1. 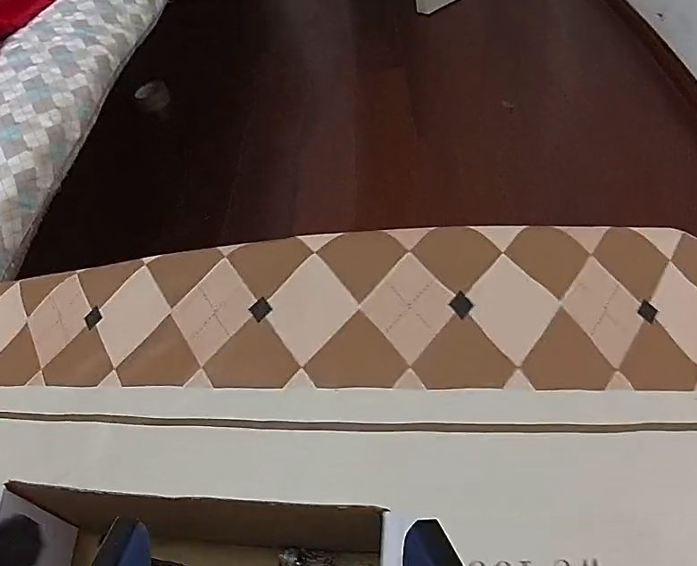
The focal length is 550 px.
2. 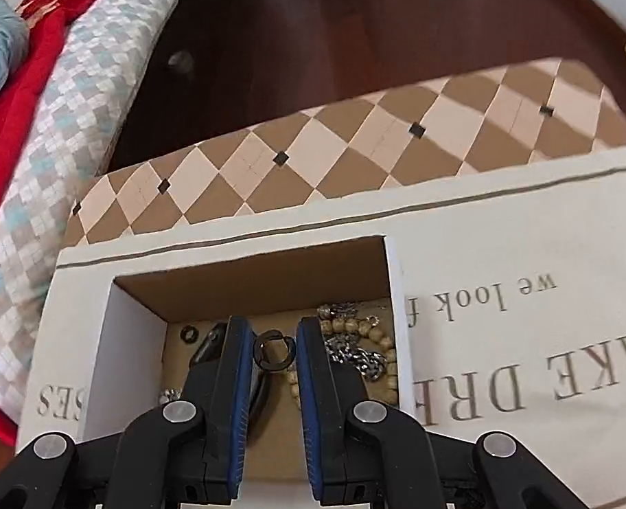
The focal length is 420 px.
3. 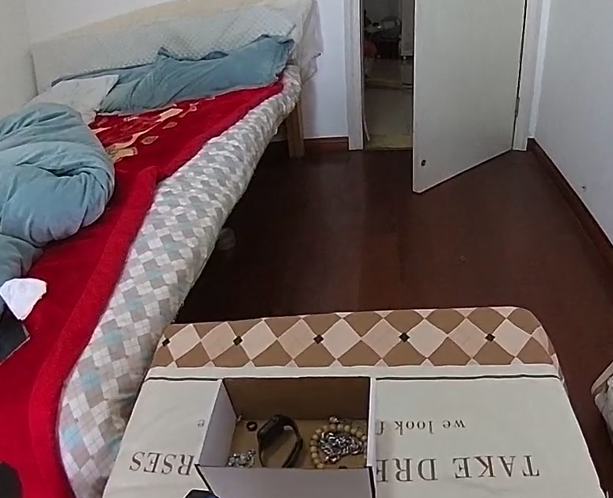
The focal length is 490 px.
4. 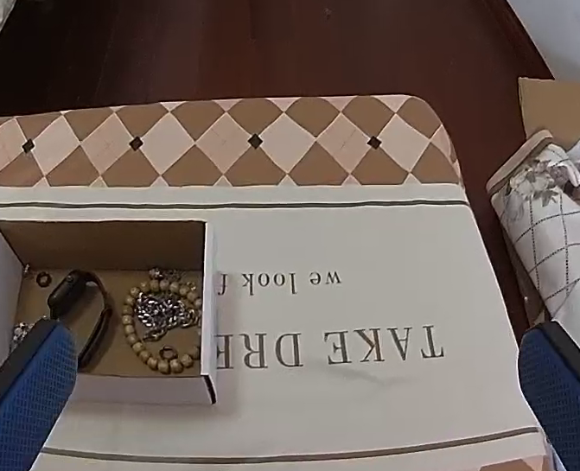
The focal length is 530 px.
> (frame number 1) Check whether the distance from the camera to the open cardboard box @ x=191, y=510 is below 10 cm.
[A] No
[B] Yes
A
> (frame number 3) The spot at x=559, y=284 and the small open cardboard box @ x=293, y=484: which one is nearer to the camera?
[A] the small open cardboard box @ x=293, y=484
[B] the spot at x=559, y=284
A
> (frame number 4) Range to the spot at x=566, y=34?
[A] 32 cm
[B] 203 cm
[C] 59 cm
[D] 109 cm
D
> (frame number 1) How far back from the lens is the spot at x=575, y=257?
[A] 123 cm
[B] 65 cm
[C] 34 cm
C
